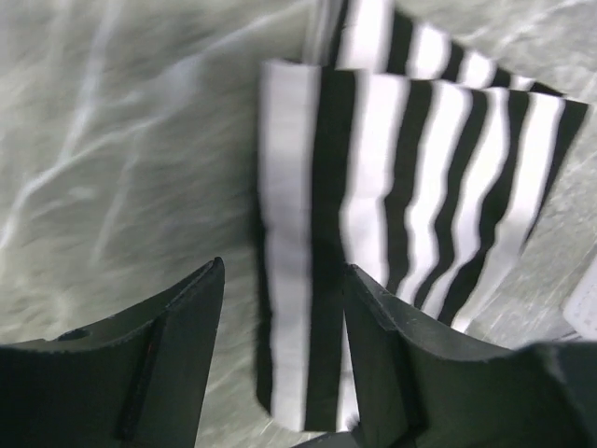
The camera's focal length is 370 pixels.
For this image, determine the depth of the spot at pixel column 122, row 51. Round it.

12cm.

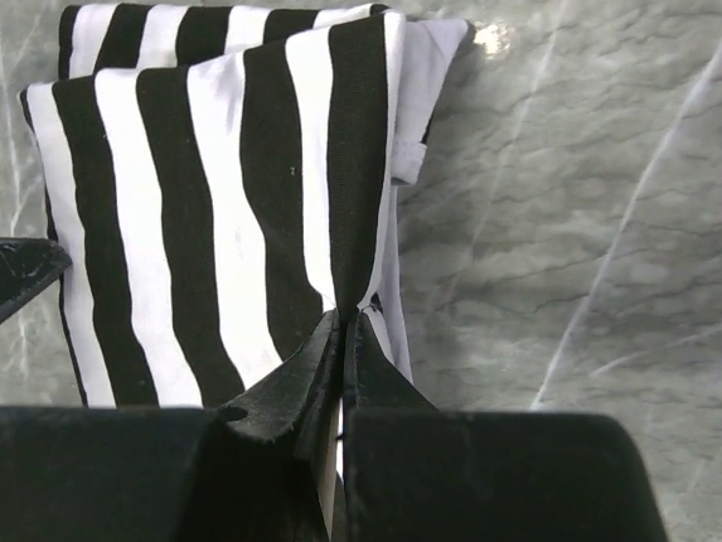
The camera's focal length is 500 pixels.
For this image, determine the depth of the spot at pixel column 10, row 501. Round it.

3cm.

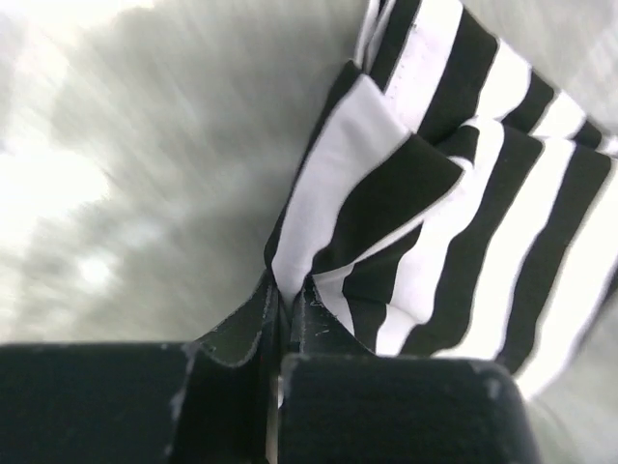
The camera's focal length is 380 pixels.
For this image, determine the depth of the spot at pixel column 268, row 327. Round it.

9cm.

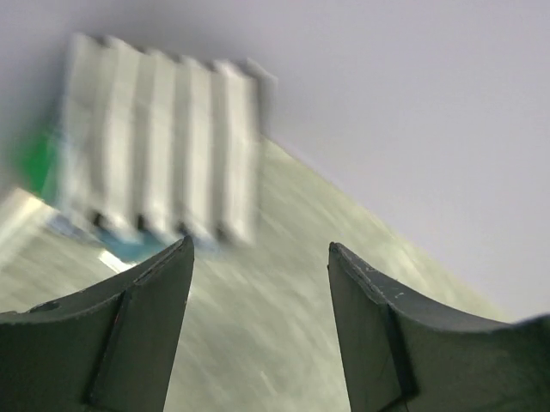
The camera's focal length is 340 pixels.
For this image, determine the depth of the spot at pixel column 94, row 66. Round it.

35cm.

